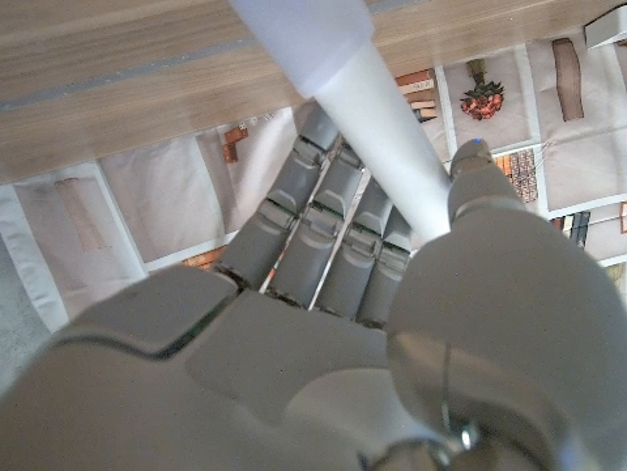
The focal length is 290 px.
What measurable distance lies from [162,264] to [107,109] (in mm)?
320

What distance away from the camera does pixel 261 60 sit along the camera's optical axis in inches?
14.48

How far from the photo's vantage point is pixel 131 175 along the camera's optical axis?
23.97 inches

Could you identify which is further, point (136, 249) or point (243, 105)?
point (136, 249)

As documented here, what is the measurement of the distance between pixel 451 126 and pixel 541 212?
28.0 centimetres

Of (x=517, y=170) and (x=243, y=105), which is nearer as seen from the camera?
(x=243, y=105)

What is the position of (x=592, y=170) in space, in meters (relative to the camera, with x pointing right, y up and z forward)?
(0.627, 0.135, 0.578)

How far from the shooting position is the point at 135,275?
2.114ft

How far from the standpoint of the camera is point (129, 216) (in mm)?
623

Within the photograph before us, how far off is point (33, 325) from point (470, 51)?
0.974 m

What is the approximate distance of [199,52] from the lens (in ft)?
1.054

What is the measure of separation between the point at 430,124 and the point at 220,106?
1.310ft

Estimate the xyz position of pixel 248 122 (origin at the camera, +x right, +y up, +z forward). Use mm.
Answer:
(-118, 199, 584)

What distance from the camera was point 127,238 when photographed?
63.1 cm

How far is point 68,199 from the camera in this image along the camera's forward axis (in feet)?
2.024

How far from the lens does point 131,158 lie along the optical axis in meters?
0.602

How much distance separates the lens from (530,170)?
58.6 cm

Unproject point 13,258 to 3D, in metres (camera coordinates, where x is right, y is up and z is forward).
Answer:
(-0.529, -0.040, 0.597)

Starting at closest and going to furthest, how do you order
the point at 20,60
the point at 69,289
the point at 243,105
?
the point at 20,60 → the point at 243,105 → the point at 69,289

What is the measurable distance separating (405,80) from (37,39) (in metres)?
0.528

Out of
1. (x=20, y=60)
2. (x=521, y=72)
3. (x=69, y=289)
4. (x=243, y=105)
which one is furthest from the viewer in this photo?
(x=69, y=289)

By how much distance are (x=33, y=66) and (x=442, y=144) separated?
590 mm

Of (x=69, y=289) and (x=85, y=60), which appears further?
(x=69, y=289)
